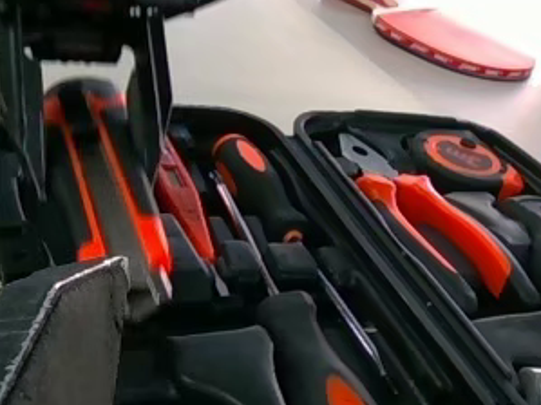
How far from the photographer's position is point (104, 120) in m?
0.276

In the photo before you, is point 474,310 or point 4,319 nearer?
point 4,319

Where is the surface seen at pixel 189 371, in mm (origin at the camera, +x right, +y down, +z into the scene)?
(-23, 48, 202)

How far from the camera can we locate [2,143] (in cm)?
26.8

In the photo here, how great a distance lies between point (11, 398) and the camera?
61mm

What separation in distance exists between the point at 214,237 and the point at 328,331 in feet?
0.182

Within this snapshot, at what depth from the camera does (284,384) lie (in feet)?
0.685

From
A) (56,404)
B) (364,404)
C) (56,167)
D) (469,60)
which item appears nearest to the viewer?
(56,404)

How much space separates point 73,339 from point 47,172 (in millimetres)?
188

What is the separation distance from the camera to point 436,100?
581 mm

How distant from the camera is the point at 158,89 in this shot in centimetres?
28.0

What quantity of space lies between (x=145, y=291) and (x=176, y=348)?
0.78 inches

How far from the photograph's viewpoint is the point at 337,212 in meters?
0.293

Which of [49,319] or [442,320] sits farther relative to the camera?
[442,320]

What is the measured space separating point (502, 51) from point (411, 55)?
0.095 meters

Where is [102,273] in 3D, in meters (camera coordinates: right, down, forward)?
(-0.022, 0.009, 0.092)

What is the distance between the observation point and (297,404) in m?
0.202

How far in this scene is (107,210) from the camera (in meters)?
0.238

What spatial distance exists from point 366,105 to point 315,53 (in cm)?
10.6

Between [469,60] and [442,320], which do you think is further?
[469,60]

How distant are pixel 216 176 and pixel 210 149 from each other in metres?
0.023

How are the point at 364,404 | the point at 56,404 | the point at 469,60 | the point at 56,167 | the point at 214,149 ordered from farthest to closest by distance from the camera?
the point at 469,60 → the point at 214,149 → the point at 56,167 → the point at 364,404 → the point at 56,404

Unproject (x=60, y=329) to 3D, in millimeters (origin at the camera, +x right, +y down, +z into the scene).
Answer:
(-22, 13, 73)
